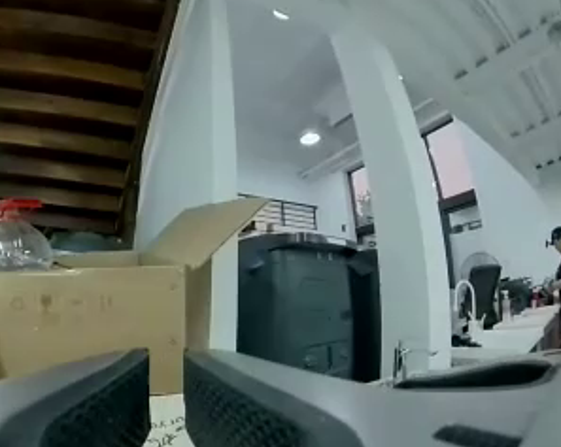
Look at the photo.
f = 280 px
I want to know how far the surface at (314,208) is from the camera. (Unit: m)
7.02
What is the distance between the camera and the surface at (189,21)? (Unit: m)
1.49
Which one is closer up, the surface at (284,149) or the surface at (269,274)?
surface at (269,274)
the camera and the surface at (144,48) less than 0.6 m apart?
No
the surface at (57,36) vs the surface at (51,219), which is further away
surface at (51,219)
